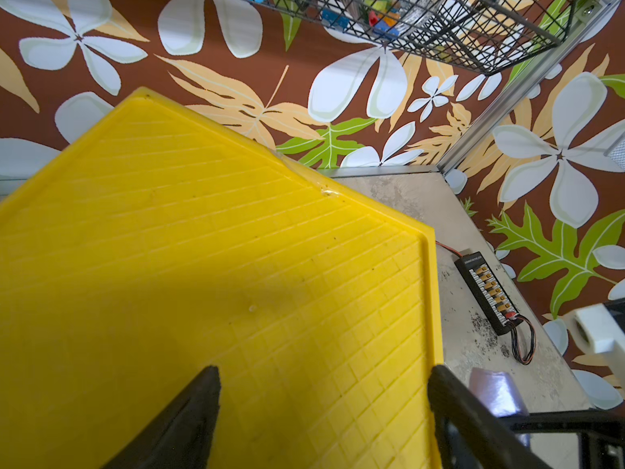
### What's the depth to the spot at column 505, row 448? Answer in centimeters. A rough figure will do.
6 cm

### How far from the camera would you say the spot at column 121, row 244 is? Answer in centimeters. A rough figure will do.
12 cm

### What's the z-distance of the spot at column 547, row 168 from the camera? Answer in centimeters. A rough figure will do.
53 cm

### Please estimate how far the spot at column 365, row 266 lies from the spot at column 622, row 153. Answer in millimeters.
463 mm

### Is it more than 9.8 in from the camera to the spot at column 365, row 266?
No

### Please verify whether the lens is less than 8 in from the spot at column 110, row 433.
Yes

